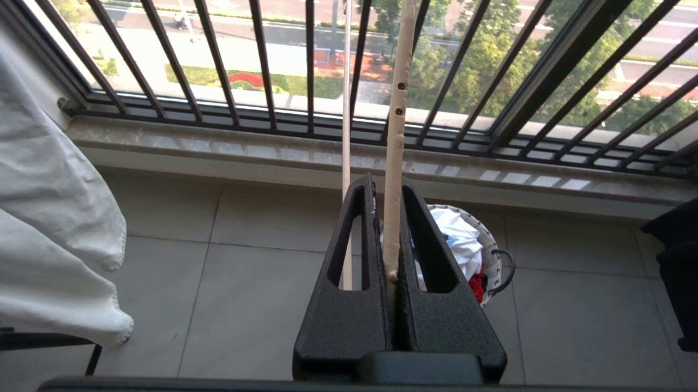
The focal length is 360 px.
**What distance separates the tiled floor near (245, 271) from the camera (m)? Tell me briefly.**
It's 1.34 meters away.

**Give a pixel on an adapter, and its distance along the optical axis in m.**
I don't see the adapter anywhere in the frame.

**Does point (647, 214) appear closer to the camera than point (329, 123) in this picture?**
No.

